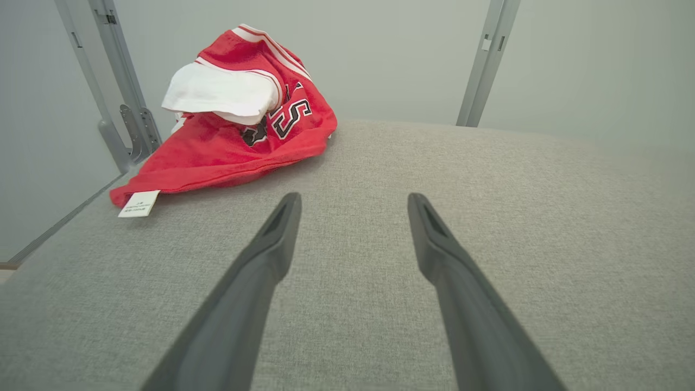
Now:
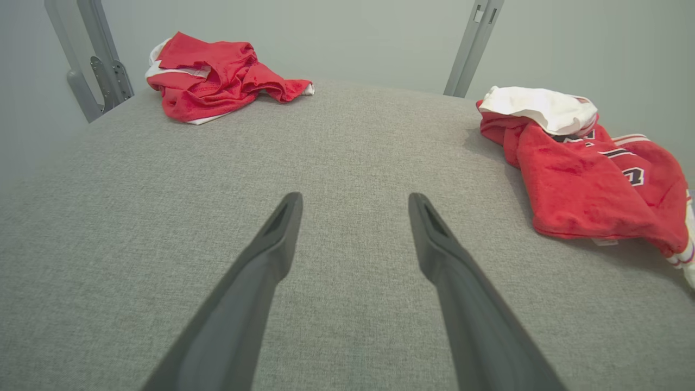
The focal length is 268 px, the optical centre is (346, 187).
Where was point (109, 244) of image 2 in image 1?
[140, 310]
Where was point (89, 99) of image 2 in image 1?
[119, 144]
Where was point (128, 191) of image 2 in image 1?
[158, 253]
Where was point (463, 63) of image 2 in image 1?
[474, 93]
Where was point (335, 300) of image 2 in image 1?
[362, 368]
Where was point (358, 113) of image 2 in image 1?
[374, 157]
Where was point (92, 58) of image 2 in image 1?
[121, 106]
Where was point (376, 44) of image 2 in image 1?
[387, 80]
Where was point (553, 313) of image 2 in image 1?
[592, 375]
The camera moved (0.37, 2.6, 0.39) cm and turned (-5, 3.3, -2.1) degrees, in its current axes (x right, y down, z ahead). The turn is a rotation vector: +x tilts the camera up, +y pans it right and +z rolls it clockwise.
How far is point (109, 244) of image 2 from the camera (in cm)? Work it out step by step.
In image 1: (140, 310)
Lens distortion: too large to triangulate
Estimated depth: about 17.2 cm
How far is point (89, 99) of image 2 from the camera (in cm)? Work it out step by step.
In image 1: (119, 144)
Lens distortion: too large to triangulate
Estimated depth: about 63.8 cm
